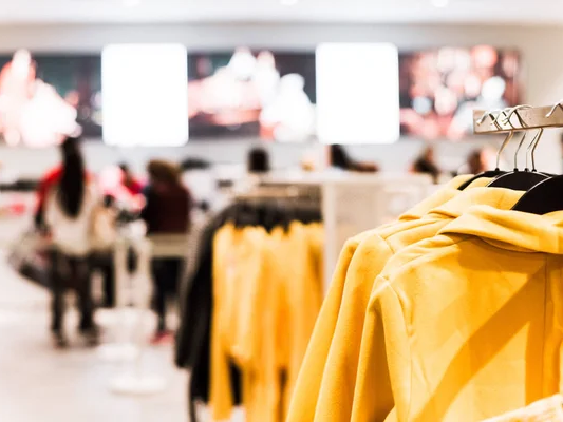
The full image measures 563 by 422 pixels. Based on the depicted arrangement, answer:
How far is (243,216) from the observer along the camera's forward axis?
294cm

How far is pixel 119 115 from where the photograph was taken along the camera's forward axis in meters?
8.70

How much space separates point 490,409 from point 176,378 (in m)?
4.13

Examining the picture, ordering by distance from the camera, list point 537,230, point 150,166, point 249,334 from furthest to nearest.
point 150,166 > point 249,334 > point 537,230

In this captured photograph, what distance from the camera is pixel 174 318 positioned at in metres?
7.22

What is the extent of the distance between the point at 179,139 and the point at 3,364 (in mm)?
3948

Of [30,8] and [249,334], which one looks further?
[30,8]

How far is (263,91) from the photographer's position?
872cm

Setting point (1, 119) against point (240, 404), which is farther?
point (1, 119)

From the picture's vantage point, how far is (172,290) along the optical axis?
251 inches

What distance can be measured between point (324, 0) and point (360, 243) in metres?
7.15

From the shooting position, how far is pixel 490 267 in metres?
1.02

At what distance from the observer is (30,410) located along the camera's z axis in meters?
4.23

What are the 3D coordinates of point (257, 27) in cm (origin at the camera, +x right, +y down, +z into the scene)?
(-28, -211, 900)

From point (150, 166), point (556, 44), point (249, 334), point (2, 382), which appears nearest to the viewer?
point (249, 334)

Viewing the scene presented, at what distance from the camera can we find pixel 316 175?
2.93 meters

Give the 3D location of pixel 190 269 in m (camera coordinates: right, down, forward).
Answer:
(-0.36, 0.23, 3.08)

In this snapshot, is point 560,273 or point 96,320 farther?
point 96,320

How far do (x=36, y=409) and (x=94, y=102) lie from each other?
5.01m

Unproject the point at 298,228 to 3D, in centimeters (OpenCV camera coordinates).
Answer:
(6, 6, 270)

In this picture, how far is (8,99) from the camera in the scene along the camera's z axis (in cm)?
854

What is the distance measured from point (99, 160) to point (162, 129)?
0.80 meters

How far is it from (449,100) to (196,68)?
290 cm
